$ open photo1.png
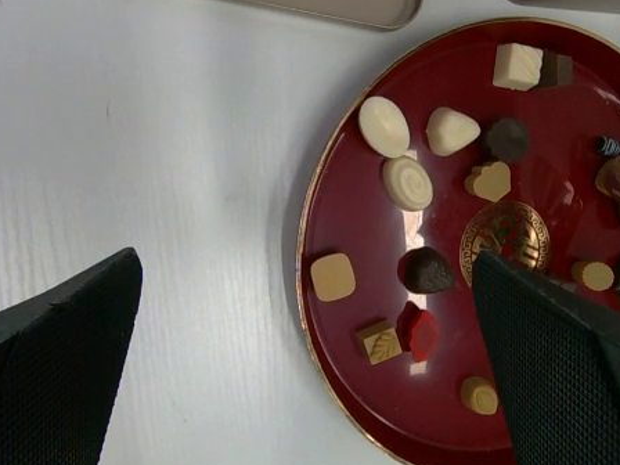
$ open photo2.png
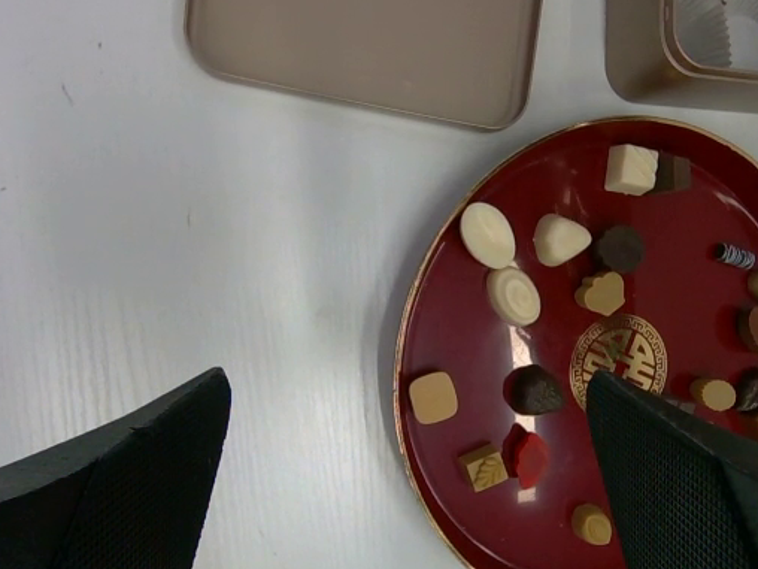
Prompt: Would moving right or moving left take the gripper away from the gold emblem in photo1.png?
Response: left

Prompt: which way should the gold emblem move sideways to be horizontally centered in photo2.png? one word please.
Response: left

